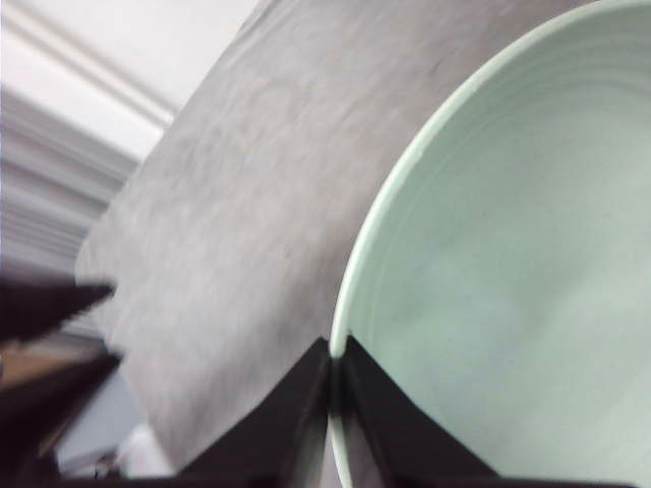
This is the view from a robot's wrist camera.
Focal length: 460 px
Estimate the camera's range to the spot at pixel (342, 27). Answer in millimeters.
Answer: 555 millimeters
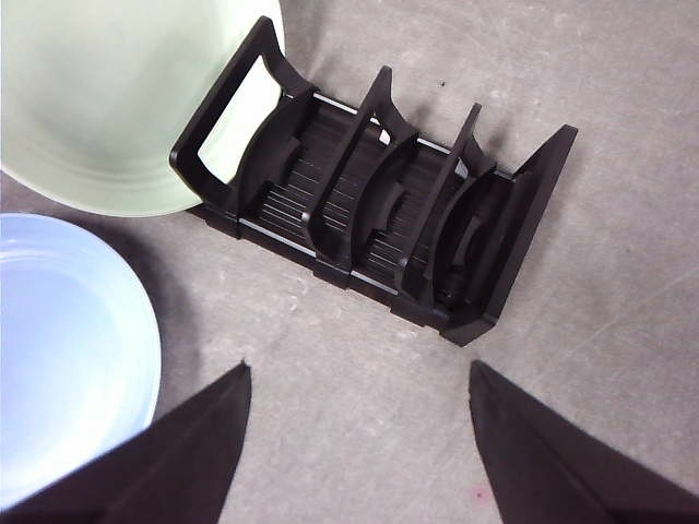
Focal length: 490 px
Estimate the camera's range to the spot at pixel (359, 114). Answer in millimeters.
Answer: 267 millimeters
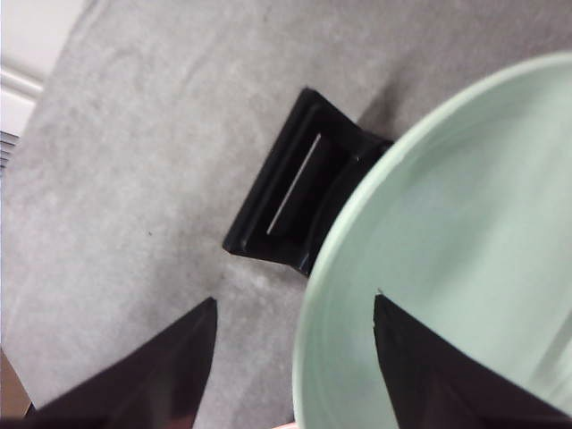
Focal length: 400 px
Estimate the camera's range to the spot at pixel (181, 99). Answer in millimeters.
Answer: 426 millimeters
